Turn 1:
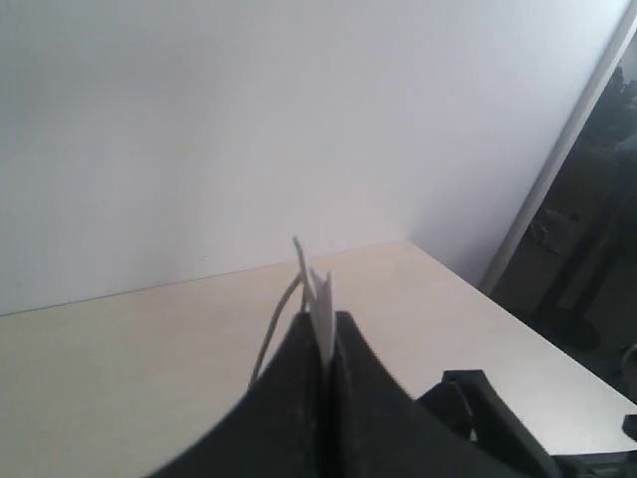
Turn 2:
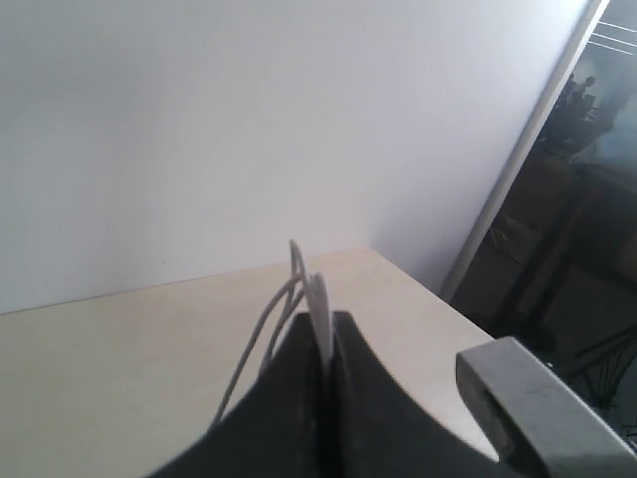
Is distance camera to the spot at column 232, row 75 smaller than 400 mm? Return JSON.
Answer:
{"answer": false}
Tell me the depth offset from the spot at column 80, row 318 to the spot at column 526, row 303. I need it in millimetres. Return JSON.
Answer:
{"answer_mm": 2064}
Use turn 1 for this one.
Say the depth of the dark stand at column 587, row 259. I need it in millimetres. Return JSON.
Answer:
{"answer_mm": 2525}
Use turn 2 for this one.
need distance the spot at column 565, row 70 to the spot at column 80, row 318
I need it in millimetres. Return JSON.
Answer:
{"answer_mm": 1297}
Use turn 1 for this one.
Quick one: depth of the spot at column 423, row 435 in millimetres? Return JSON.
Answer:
{"answer_mm": 67}
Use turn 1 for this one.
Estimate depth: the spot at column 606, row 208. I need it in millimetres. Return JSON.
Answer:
{"answer_mm": 2353}
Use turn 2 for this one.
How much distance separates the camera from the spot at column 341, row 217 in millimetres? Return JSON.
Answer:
{"answer_mm": 1017}
